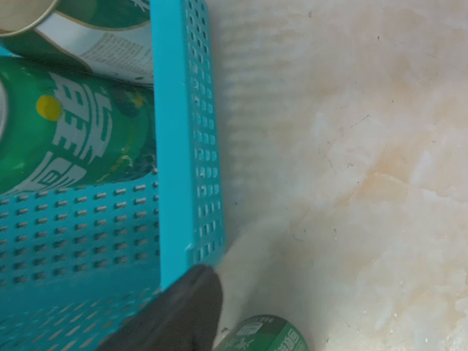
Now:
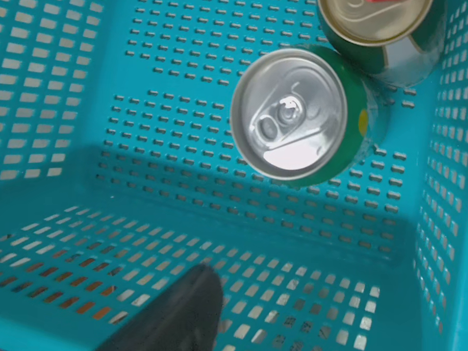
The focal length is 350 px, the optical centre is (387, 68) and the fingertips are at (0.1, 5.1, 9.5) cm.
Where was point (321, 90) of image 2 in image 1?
out of view
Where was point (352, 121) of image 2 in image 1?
[22, 104]
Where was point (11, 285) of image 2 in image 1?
out of view
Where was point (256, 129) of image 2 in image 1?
out of view
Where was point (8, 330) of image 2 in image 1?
out of view
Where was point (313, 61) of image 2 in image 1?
out of view
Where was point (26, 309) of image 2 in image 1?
out of view
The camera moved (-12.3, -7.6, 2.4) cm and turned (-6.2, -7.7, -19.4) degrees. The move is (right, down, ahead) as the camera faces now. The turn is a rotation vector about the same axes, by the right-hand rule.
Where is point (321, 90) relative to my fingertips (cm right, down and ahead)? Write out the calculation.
Same point in image 1: out of view, so can't triangulate
Depth ~ 15.4 cm
Right of the camera = (x - centre x) * depth / focal length = (321 - 387) * 15.4 / 350 = -2.9 cm
Down from the camera = (y - centre y) * depth / focal length = (90 - 68) * 15.4 / 350 = 1.0 cm
Offset = (right, down, depth) - fingertips = (-2.9, 1.0, 15.4) - (0.1, 5.1, 9.5) = (-3.0, -4.1, 5.9) cm
Between the fingers? no
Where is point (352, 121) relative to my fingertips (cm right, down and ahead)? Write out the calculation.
Same point in image 1: (22, 104)
Lens distortion: small
Without the rotation = (22, 104) rotated by (6.2, 7.7, 19.4) degrees = (118, -38)
Disparity in x = 118 - 352 = -234 px
Pixels from centre = 118 - 387 = -269 px
Depth = (focal length * move right - pixels from centre * move ahead) / disparity = (350 * (-12.3) - (-269) * 2.4) / (-234) = (-4305 - (-645.6)) / (-234) = -3659.4 / (-234) = 15.6 cm
Right of the camera ~ -1.5 cm
Down from the camera ~ 2.2 cm
Offset = (right, down, depth) - fingertips = (-1.5, 2.2, 15.6) - (0.1, 5.1, 9.5) = (-1.6, -2.9, 6.1) cm
Between the fingers? no
